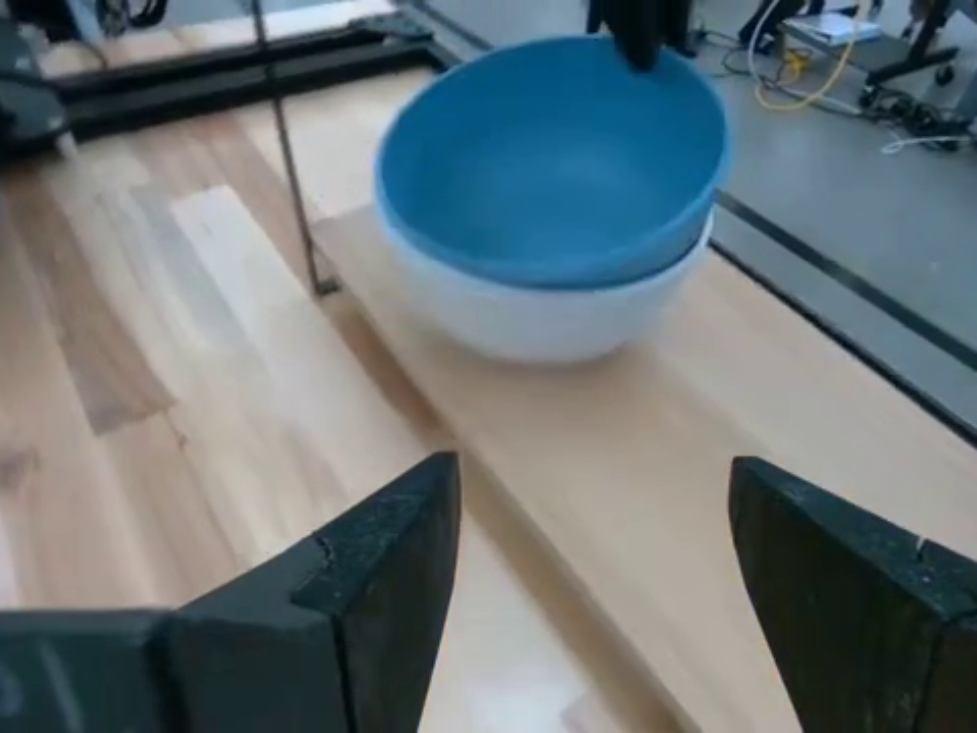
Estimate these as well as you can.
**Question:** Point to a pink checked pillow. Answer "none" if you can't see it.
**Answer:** none

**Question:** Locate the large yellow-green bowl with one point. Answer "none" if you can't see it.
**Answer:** none

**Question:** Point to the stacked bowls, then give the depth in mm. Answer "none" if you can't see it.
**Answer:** (835, 508), 85 millimetres

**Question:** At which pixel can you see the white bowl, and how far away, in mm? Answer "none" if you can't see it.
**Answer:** (540, 306), 268 millimetres

